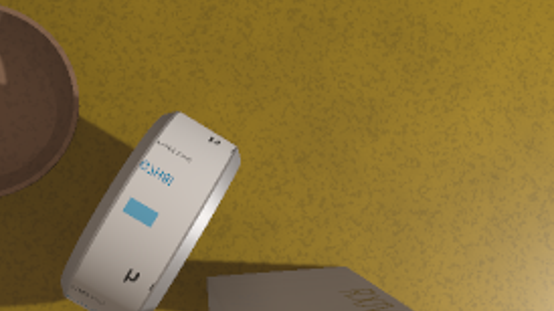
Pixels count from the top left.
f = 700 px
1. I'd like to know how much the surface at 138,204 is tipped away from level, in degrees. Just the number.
1
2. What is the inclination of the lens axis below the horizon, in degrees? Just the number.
76
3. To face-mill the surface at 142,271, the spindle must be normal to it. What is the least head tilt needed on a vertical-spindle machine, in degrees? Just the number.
27
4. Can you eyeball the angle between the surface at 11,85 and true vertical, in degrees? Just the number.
90
